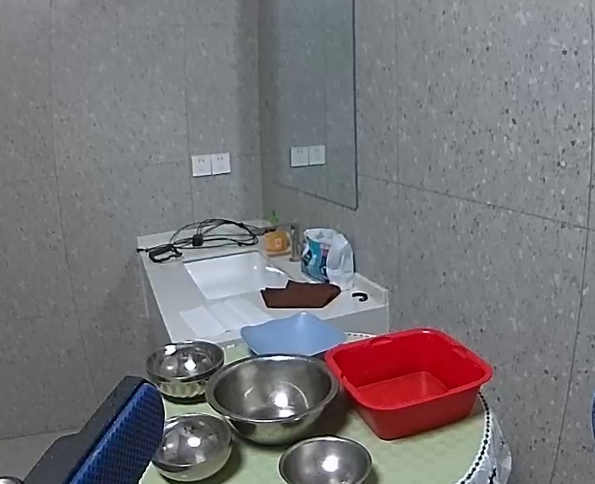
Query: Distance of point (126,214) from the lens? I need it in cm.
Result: around 213.6 cm
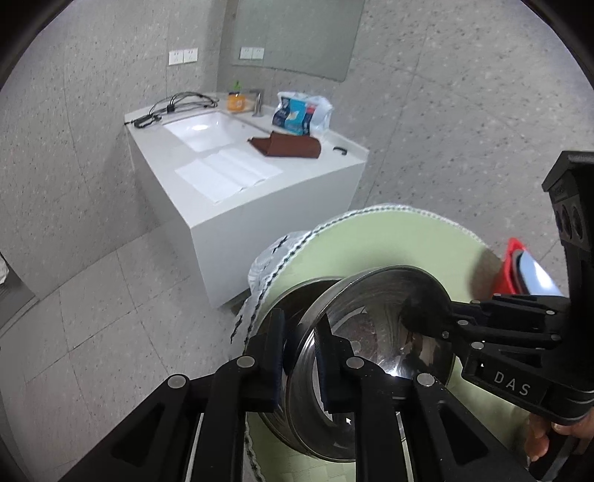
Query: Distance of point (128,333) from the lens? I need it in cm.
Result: around 87.2 cm
